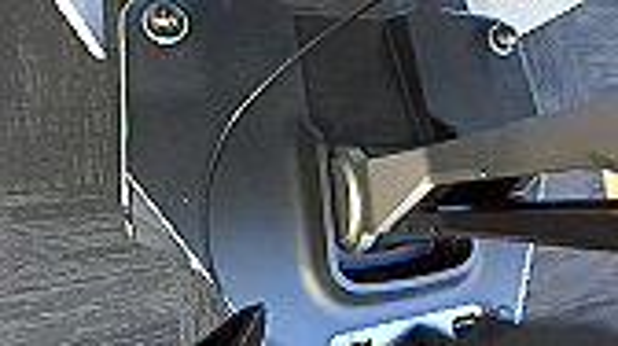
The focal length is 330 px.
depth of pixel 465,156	9.2 in
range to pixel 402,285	16.1 in
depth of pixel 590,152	6.6 in
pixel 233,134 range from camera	16.3 in
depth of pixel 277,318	15.1 in
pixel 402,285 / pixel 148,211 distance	12.5 in
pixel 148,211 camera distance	15.1 in
